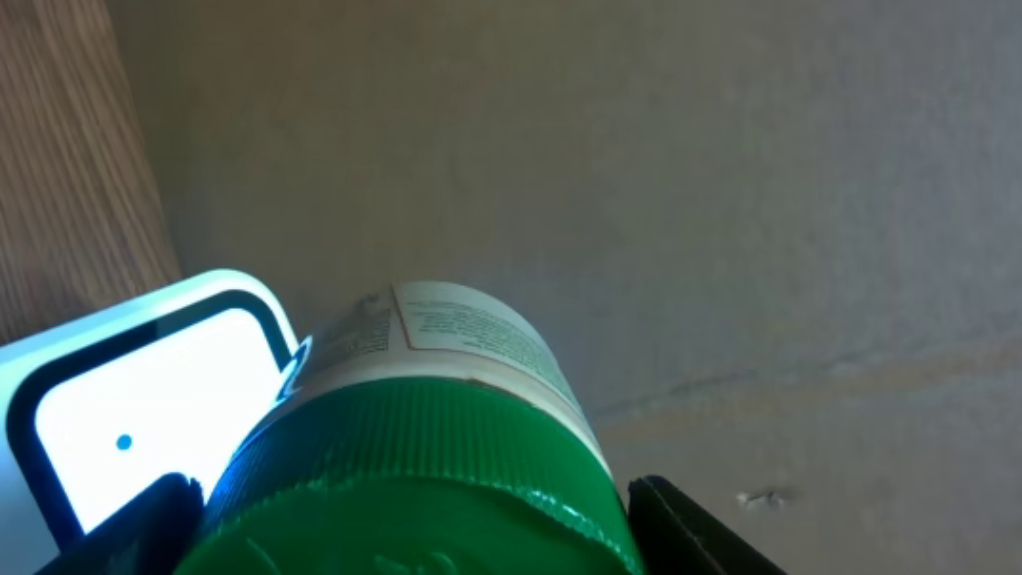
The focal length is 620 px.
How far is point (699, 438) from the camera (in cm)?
23.7
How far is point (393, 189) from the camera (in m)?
0.283
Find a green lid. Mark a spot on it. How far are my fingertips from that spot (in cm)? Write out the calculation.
Where the fingertips would meet: pixel (427, 510), depth ≈ 9.5 cm
Green lid: pixel (415, 511), depth ≈ 6.6 cm
Ahead = object depth - fingertip depth = 6.6 - 9.5 = -2.9 cm
Right of the fingertips ≈ -0.1 cm
Down from the fingertips ≈ -1.0 cm
Straight-line distance = √(ahead² + right² + down²) = √((-2.9)² + (-0.1)² + (-1.0)²) = 3.1 cm
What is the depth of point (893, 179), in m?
0.212
